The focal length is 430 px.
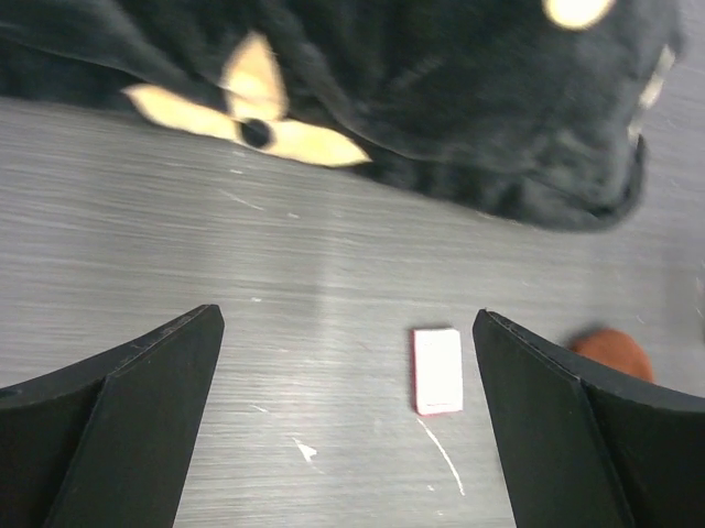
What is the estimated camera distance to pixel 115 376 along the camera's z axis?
0.084 meters

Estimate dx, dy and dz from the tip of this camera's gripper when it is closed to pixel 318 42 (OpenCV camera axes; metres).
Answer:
(-0.016, -0.136, 0.079)

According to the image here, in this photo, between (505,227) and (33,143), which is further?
(505,227)

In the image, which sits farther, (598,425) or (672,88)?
(672,88)

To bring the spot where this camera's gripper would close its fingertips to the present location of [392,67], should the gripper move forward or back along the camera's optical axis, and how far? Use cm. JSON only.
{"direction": "forward", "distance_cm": 9.2}

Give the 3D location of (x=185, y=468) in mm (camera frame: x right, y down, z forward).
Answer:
(-47, 57, 120)

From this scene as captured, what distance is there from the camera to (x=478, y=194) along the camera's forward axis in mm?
344

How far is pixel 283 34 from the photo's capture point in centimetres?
22.4

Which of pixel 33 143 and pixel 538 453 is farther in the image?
pixel 33 143

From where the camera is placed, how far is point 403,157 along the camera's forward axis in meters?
0.327

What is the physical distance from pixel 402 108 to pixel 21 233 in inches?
10.94

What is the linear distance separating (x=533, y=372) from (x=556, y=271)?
0.340m

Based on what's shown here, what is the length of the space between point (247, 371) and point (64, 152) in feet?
0.688

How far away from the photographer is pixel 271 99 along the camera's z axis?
0.278 m

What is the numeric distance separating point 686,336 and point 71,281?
0.567 m

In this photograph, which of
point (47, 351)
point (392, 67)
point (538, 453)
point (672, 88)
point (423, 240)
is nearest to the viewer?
point (538, 453)

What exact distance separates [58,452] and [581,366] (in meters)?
0.099

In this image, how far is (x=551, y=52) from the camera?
0.795 feet

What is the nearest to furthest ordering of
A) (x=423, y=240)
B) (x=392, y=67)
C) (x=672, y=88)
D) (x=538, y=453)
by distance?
1. (x=538, y=453)
2. (x=392, y=67)
3. (x=423, y=240)
4. (x=672, y=88)

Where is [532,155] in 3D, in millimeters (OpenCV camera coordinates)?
(129, -79, 308)

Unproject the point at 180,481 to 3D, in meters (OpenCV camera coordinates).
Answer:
(-0.047, 0.058, 0.116)

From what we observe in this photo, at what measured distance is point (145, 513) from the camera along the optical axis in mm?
97

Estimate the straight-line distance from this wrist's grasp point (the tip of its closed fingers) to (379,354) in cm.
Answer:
22.0

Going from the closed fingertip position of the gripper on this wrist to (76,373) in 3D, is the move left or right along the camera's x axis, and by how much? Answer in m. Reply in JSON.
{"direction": "left", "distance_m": 0.053}

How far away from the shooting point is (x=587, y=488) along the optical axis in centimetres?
7.9

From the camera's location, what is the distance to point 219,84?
0.261 meters

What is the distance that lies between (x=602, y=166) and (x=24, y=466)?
359 millimetres
